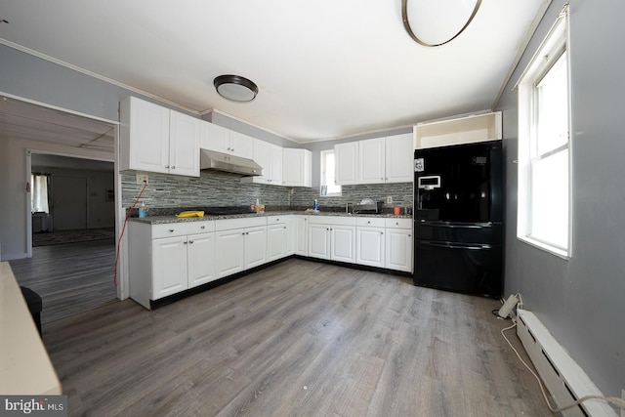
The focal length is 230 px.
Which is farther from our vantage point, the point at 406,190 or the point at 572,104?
the point at 406,190

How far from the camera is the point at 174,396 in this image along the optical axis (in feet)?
3.94

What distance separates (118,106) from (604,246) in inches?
147

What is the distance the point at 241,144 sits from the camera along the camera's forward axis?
323 cm

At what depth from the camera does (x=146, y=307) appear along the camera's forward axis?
7.07 feet

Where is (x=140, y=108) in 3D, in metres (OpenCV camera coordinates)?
(-1.71, -0.99, 2.25)

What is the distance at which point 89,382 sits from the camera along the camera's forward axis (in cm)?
129

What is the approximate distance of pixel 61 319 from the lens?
1944mm

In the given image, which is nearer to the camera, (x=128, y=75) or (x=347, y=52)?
(x=347, y=52)

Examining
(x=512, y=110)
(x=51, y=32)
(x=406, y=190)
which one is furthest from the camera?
(x=406, y=190)

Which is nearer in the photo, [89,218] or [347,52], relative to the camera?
[347,52]

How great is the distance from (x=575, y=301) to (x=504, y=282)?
1363mm

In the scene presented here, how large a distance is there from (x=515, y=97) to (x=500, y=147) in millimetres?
488

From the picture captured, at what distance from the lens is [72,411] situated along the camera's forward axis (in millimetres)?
1106

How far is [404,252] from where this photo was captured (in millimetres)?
3033

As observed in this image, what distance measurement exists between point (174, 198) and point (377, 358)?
275 centimetres

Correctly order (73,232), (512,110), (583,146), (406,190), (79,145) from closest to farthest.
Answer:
1. (583,146)
2. (512,110)
3. (406,190)
4. (79,145)
5. (73,232)

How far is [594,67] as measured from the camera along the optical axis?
1.00 metres

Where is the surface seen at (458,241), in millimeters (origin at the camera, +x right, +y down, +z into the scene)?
(1617, 368, 2510)

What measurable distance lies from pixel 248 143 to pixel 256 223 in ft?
3.91

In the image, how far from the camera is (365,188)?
152 inches

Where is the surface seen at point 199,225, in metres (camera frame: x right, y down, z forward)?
(-1.22, 0.18, 2.46)

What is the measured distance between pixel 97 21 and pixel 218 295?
8.08 ft
